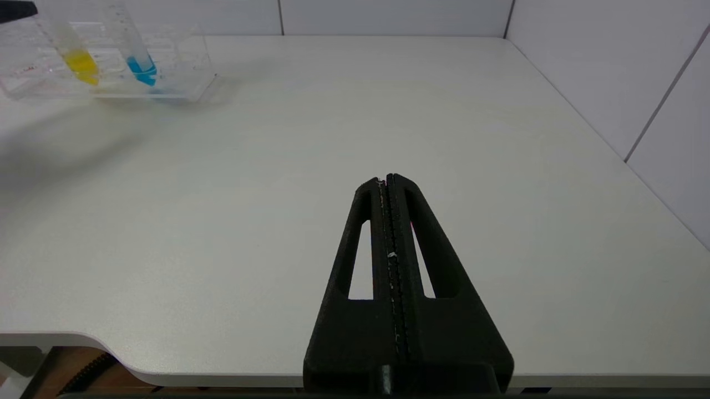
Is it the case that the spot at pixel (x=517, y=131) lies farther from the camera than the spot at pixel (x=458, y=366)? Return a boolean.
Answer: True
Is it the case that the spot at pixel (x=182, y=117) lies farther from the camera than the spot at pixel (x=185, y=213)? Return a boolean.
Answer: True
Is it the case that the spot at pixel (x=384, y=380) lies farther from the camera than the spot at pixel (x=220, y=35)? Return a boolean.
Answer: False
How far from the spot at pixel (x=517, y=131) is the spot at pixel (x=384, y=380)?
Answer: About 44.3 centimetres.
